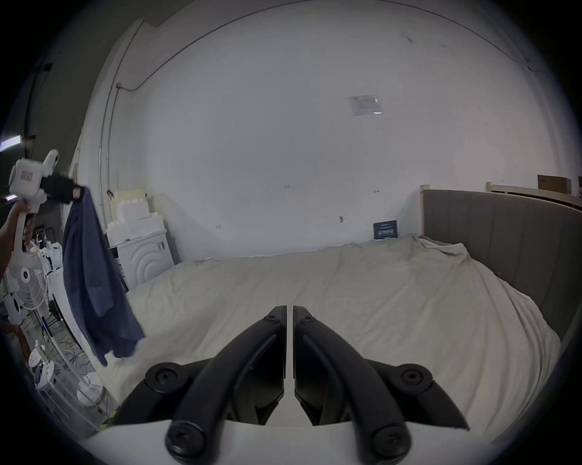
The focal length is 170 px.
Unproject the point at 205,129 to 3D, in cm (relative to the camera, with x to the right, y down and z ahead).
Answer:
(-73.6, -88.6, 119.0)

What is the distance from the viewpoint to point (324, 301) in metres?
0.564

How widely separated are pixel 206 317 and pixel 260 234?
32.25 inches

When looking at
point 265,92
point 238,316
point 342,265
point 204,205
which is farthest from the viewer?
point 204,205

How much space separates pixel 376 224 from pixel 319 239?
1.393 feet

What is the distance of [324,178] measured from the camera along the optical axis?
1.122m

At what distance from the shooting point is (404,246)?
2.664ft

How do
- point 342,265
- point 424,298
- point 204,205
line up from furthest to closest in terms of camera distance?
point 204,205
point 342,265
point 424,298

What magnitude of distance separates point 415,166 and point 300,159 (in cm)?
83.5

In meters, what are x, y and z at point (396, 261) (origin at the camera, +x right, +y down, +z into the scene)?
(0.487, 0.132, 0.695)

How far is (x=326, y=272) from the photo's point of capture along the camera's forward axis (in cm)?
77.4

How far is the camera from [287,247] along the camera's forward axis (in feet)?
4.210

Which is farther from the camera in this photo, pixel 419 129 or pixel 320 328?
pixel 419 129

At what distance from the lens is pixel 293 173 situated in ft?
3.787

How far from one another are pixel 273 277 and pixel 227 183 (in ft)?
2.817

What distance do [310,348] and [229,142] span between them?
144.1 centimetres

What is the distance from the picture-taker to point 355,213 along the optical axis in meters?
1.131

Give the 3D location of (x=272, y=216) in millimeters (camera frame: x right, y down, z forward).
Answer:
(-134, -122, 1254)

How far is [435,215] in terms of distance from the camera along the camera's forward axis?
2.508ft

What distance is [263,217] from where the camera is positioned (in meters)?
1.272

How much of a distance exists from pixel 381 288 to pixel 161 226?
182.7 cm

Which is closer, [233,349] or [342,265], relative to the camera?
[233,349]

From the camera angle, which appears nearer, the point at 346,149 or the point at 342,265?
the point at 342,265
